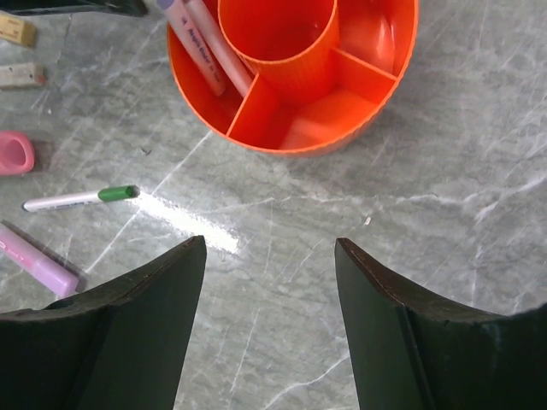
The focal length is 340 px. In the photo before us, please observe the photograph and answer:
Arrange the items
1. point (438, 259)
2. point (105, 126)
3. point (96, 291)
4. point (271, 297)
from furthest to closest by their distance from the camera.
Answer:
point (105, 126)
point (271, 297)
point (438, 259)
point (96, 291)

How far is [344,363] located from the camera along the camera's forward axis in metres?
0.29

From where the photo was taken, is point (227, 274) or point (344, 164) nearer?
point (344, 164)

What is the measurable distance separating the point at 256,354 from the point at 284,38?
0.27 meters

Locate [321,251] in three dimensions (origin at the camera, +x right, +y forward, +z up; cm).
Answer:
(3.6, 29.3, -4.2)

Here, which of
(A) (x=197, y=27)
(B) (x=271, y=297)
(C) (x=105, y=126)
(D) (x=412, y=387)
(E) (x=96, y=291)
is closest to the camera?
(D) (x=412, y=387)

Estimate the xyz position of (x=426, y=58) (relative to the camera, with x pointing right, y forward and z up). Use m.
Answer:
(0.118, 0.268, 0.117)

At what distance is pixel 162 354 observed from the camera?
0.10 m

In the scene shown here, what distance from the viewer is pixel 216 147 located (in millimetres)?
305

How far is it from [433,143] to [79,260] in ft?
1.16

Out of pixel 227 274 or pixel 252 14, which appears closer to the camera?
pixel 252 14

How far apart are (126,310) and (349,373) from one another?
27.1cm

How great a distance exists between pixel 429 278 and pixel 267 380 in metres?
0.17

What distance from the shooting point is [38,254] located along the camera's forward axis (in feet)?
1.10

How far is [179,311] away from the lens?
11.1 cm

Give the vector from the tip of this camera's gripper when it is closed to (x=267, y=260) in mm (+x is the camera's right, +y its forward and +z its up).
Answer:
(-6, 153, -33)

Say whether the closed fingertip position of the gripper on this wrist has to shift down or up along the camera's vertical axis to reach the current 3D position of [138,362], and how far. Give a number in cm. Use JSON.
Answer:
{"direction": "down", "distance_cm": 2.0}

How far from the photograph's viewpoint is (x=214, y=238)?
1.018ft

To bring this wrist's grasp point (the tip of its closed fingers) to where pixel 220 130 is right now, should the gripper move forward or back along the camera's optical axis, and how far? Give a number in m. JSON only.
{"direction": "forward", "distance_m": 0.063}

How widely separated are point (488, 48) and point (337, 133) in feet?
0.45

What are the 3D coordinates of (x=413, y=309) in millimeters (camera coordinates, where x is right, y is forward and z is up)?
(28, 70, -22)

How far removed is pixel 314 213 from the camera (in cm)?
29.2

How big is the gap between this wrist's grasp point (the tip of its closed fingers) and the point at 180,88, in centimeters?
12.0

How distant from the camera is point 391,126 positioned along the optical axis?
0.28 m

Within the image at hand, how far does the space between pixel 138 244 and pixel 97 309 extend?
277 mm

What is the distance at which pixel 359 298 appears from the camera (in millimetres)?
100

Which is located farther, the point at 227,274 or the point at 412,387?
the point at 227,274
